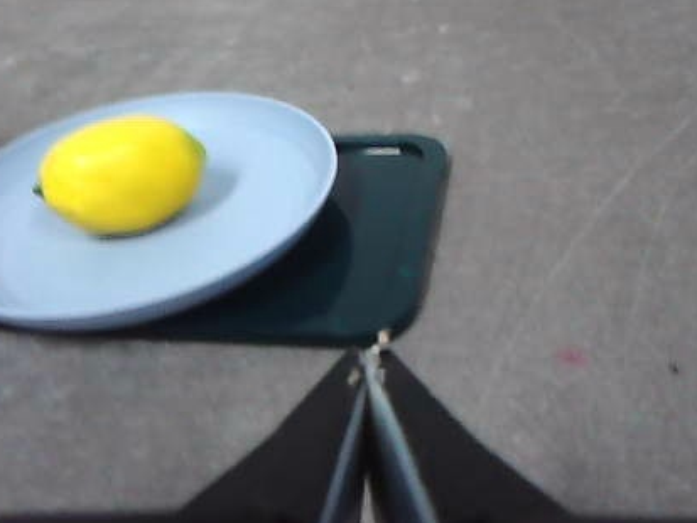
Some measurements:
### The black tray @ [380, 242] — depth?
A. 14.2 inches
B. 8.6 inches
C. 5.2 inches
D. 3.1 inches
A

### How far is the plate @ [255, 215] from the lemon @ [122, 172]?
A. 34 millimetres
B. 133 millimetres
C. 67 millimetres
C

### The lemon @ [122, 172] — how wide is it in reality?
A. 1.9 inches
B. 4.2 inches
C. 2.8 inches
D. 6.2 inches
C

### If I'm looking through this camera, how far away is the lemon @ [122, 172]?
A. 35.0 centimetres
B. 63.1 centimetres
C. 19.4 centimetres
A

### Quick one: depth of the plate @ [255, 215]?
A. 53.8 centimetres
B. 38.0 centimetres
B

